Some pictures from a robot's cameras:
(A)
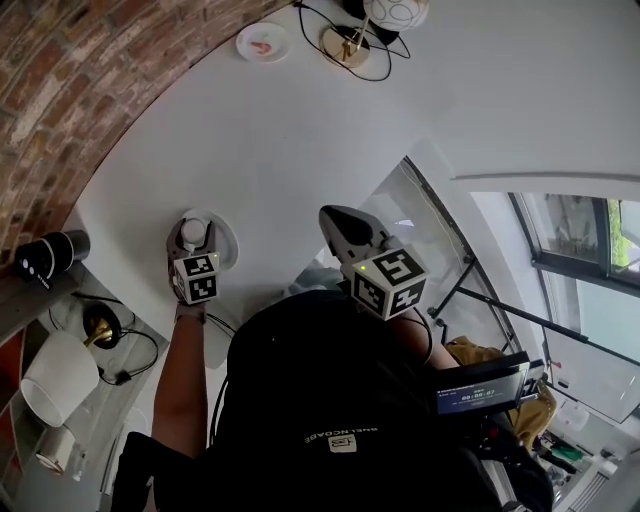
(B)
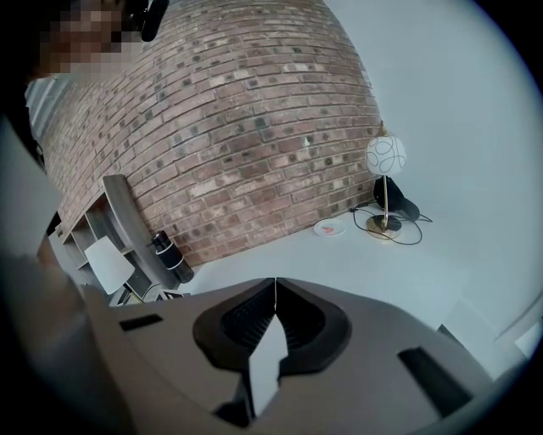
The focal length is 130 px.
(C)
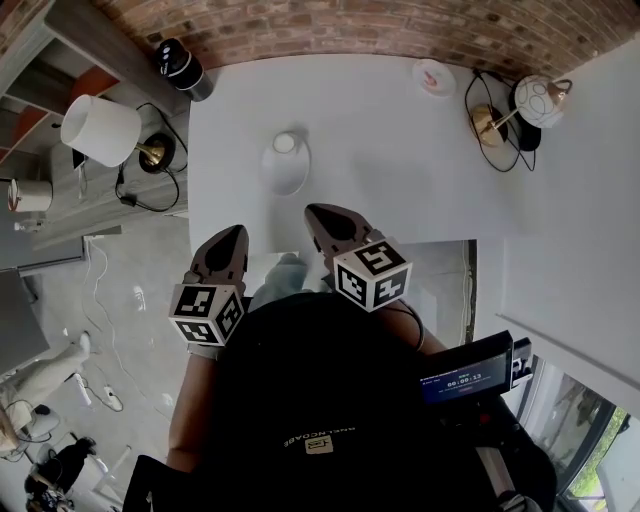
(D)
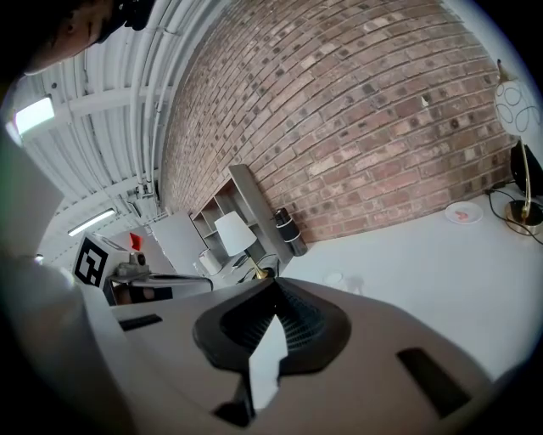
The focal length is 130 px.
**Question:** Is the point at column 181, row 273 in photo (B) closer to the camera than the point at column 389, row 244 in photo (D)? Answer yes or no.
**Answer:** no

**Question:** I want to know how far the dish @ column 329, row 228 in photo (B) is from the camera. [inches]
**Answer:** 22.5 in

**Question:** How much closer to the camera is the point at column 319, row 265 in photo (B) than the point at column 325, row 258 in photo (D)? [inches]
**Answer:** 3.7 in

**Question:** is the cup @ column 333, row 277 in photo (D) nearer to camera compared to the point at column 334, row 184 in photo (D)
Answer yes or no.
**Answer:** yes

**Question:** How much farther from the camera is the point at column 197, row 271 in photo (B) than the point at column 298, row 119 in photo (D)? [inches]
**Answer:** 3.6 in

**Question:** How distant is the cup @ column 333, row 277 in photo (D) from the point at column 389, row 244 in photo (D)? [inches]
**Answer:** 9.4 in

